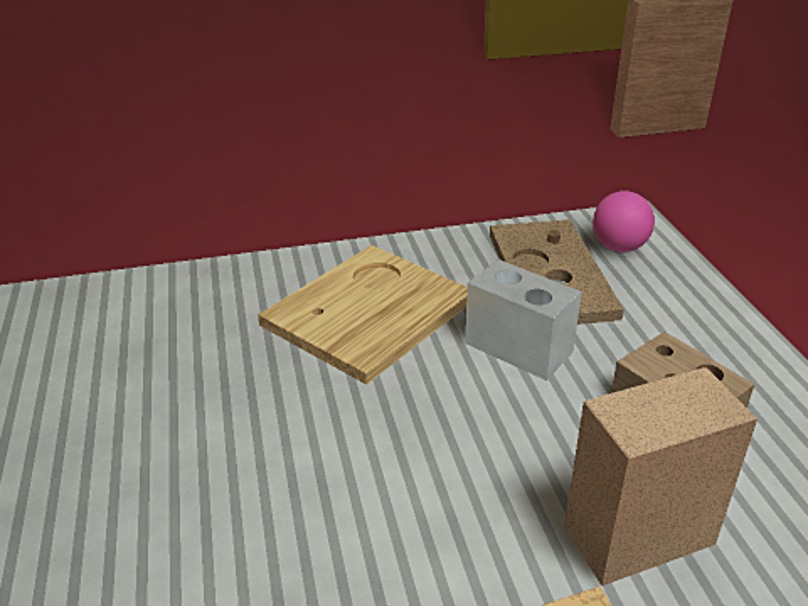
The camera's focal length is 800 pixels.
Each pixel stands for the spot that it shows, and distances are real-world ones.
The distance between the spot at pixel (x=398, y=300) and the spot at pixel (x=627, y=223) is 0.22 metres.
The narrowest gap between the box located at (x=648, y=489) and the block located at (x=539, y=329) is 0.13 metres.
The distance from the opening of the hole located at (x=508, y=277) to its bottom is 0.01 metres.
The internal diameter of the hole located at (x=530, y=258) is 0.03 metres.
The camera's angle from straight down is 54°.
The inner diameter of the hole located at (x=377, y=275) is 0.04 metres.
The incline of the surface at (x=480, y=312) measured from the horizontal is 90°.
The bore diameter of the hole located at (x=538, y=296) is 0.02 metres.
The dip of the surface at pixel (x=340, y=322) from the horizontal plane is 0°.
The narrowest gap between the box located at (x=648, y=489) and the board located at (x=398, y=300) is 0.19 metres.
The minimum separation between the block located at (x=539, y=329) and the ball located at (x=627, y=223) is 0.14 metres.
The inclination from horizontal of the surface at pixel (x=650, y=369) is 1°.
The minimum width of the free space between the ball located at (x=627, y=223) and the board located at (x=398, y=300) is 0.14 metres.
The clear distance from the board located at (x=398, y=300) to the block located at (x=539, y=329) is 0.03 metres.
